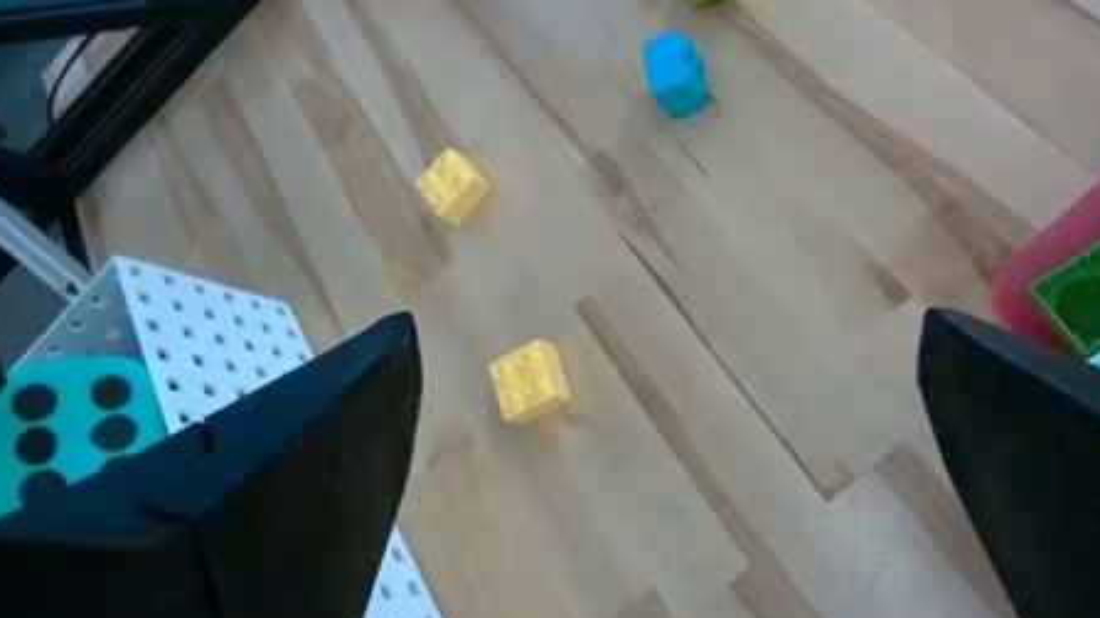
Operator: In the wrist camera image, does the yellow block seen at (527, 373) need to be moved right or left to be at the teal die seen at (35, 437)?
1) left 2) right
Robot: 1
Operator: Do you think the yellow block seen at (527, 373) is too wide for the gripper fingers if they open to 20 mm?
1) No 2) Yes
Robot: 2
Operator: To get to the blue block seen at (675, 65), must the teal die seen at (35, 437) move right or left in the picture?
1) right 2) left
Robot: 1
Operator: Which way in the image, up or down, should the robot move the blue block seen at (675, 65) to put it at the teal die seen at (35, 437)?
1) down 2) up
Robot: 1
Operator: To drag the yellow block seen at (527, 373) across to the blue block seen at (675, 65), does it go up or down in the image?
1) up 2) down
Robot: 1
